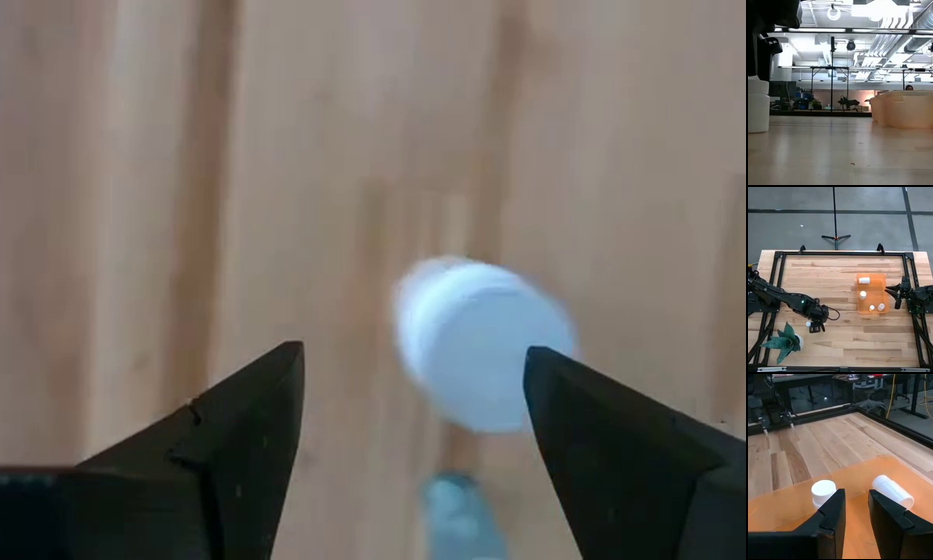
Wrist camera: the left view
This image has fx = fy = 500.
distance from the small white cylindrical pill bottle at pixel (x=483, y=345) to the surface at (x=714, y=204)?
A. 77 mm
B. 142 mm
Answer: B
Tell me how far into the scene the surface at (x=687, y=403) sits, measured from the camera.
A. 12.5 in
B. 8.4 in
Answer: B
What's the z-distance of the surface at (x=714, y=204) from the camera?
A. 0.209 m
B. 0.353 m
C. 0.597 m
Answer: A
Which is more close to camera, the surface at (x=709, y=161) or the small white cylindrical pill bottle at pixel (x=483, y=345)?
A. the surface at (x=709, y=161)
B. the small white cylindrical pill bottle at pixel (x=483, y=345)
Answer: B
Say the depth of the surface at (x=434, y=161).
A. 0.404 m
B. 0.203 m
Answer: B
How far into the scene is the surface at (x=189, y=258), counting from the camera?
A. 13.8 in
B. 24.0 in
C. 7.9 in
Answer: C
